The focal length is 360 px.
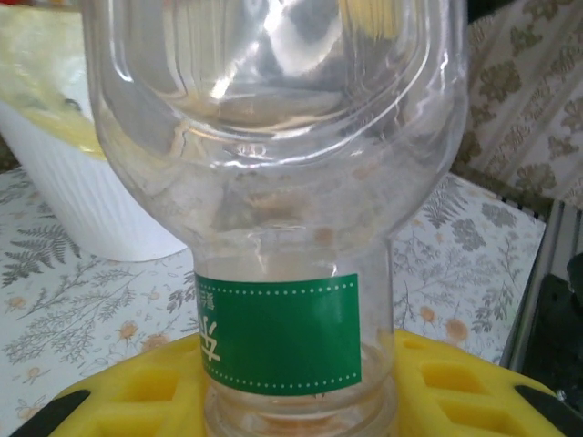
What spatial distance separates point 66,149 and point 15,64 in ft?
0.283

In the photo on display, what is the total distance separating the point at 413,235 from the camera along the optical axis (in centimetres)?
54.8

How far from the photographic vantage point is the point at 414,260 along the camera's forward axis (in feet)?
1.683

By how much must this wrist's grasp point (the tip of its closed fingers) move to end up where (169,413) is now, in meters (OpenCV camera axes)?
(-0.023, -0.001, -0.033)

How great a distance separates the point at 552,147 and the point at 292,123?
27.54 inches

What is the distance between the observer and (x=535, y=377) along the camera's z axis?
39.4cm

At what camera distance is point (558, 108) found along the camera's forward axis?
0.571 m

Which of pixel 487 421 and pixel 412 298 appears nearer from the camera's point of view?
pixel 487 421

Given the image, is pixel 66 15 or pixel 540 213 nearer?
pixel 66 15

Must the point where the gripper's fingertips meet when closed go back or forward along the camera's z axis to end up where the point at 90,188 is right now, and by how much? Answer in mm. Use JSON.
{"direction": "forward", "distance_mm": 253}

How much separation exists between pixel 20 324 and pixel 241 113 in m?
0.437

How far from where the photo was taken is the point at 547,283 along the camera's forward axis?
0.491 metres

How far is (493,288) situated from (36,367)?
560mm

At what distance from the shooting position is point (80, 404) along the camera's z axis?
0.061 meters

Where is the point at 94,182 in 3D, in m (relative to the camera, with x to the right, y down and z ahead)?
(-0.194, -0.035, 0.341)

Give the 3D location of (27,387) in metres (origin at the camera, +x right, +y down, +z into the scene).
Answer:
(-0.259, 0.164, 0.341)

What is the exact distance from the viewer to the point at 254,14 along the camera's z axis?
0.272ft

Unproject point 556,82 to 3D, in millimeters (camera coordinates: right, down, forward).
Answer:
(412, -216, 554)

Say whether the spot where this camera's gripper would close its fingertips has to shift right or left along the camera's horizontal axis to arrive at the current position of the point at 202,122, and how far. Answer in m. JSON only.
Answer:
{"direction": "left", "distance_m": 0.023}

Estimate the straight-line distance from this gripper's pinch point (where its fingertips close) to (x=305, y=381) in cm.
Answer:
5.3

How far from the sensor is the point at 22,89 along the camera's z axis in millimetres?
254

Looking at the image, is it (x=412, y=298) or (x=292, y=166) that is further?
(x=412, y=298)

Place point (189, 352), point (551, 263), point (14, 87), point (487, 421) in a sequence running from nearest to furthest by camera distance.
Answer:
point (487, 421), point (189, 352), point (14, 87), point (551, 263)

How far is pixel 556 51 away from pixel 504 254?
0.317m

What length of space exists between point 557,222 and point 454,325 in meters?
0.325

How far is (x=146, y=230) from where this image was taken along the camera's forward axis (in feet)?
1.349

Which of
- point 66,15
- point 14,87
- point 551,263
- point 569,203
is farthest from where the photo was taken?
point 569,203
